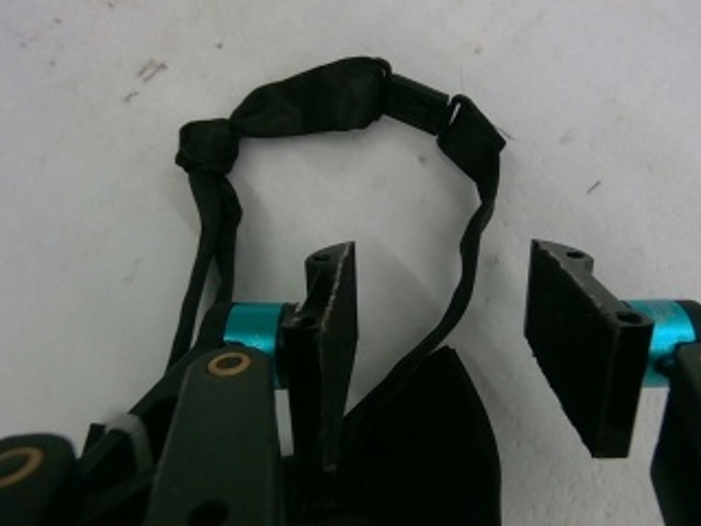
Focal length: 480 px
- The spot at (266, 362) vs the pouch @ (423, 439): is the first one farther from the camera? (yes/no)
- No
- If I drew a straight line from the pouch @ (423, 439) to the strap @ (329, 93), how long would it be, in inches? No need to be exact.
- 3 in
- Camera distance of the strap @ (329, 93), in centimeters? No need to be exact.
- 12 cm
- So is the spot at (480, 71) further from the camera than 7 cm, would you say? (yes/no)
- Yes
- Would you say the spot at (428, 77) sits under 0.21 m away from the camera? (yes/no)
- Yes
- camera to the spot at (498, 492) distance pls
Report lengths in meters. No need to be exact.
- 0.10 m
